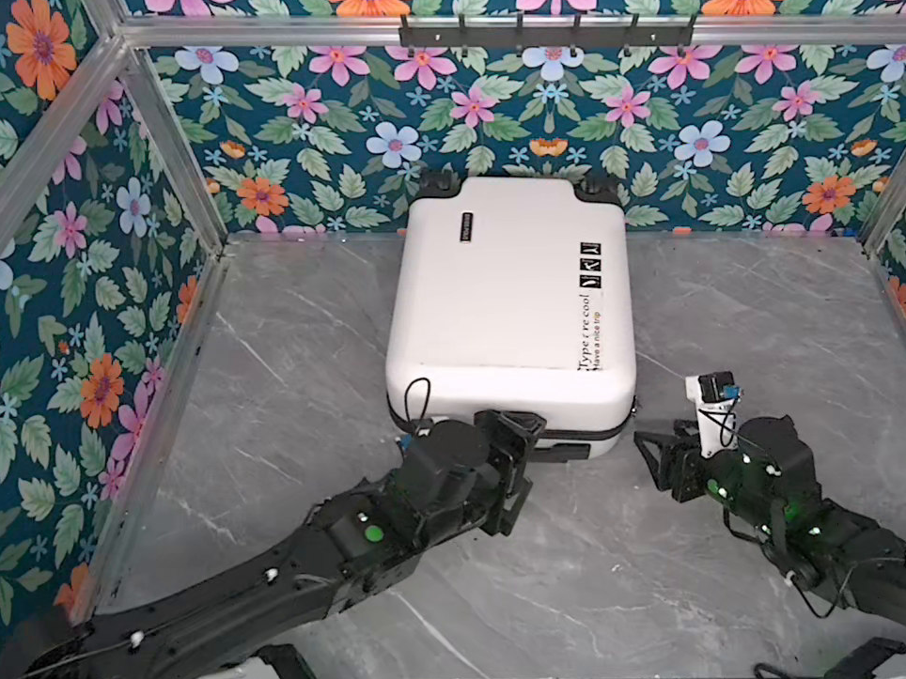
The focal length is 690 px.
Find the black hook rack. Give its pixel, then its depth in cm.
(460, 36), 93.3 cm
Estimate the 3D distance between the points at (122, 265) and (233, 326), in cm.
18.3
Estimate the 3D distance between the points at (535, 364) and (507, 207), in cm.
25.5
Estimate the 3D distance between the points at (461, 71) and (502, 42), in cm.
9.9
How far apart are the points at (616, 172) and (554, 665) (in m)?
0.744
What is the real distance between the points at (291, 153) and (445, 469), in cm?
72.0
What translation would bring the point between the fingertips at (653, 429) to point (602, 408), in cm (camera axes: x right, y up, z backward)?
-6.9, 3.3, 4.0
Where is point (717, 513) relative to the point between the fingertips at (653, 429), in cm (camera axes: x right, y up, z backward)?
9.4, -11.9, -4.5
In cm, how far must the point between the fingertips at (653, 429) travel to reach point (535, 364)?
18.2
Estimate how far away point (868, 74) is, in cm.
101.6
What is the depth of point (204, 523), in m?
0.900
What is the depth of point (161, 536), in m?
0.897
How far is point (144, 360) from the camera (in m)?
1.062
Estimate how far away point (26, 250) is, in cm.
80.8
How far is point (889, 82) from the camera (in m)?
1.027
